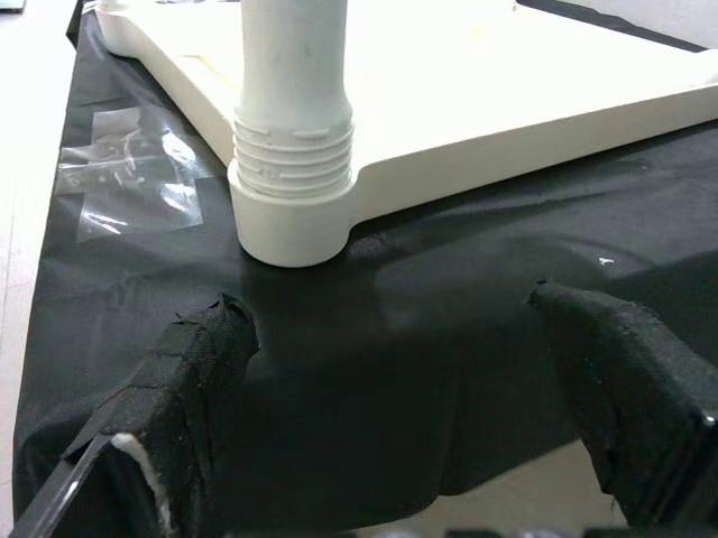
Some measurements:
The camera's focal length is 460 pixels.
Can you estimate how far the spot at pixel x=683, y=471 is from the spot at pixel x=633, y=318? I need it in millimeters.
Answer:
approx. 23mm
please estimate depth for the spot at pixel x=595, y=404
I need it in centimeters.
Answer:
approx. 8.0cm
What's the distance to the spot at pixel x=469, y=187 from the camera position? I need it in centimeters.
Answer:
approx. 24.3cm
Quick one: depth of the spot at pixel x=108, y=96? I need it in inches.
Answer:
approx. 12.9in
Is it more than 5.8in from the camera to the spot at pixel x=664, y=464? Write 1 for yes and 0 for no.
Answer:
0
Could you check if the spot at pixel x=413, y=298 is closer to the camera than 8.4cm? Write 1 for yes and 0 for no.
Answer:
0
